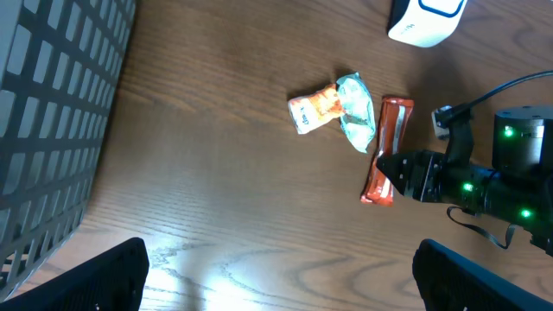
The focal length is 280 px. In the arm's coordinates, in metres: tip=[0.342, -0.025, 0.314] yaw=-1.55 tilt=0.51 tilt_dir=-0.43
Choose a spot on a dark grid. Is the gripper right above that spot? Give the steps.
Dark grid: pixel (47, 163)
Spot straight below the gripper: (224, 178)
Offset right in the picture ≈ -0.141 m
Offset up in the picture ≈ 0.026 m
Picture right, in the arm's axes = (cos(yaw), sin(yaw)) = (cos(-1.55), sin(-1.55)) = (0.021, -1.000)
Picture up, in the arm's axes = (-sin(yaw), cos(yaw)) = (1.000, 0.021)
Move = offset right × picture right + offset up × picture up = -0.141 × (0.021, -1.000) + 0.026 × (1.000, 0.021) = (0.023, 0.142) m
Goal = tip + move = (0.342, -0.025) + (0.023, 0.142) = (0.365, 0.117) m
Distance to move = √(0.023² + 0.142²) = 0.144 m
Lined up (within 0.02 m)? 0.144 ≥ 0.02, so no
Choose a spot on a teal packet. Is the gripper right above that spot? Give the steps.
Teal packet: pixel (358, 117)
Spot straight below the gripper: (224, 178)
Offset right in the picture ≈ 0.189 m
Offset up in the picture ≈ 0.091 m
Picture right, in the arm's axes = (cos(yaw), sin(yaw)) = (cos(-1.55), sin(-1.55)) = (0.021, -1.000)
Picture up, in the arm's axes = (-sin(yaw), cos(yaw)) = (1.000, 0.021)
Move = offset right × picture right + offset up × picture up = 0.189 × (0.021, -1.000) + 0.091 × (1.000, 0.021) = (0.095, -0.187) m
Goal = tip + move = (0.342, -0.025) + (0.095, -0.187) = (0.437, -0.212) m
Distance to move = √(0.095² + (-0.187)²) = 0.210 m
Lined up (within 0.02 m)? 0.210 ≥ 0.02, so no
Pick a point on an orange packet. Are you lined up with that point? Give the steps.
Orange packet: pixel (396, 111)
Spot straight below the gripper: (224, 178)
Offset right in the picture ≈ 0.266 m
Offset up in the picture ≈ 0.107 m
Picture right, in the arm's axes = (cos(yaw), sin(yaw)) = (cos(-1.55), sin(-1.55)) = (0.021, -1.000)
Picture up, in the arm's axes = (-sin(yaw), cos(yaw)) = (1.000, 0.021)
Move = offset right × picture right + offset up × picture up = 0.266 × (0.021, -1.000) + 0.107 × (1.000, 0.021) = (0.113, -0.264) m
Goal = tip + move = (0.342, -0.025) + (0.113, -0.264) = (0.455, -0.289) m
Distance to move = √(0.113² + (-0.264)²) = 0.287 m
Lined up (within 0.02 m)? 0.287 ≥ 0.02, so no
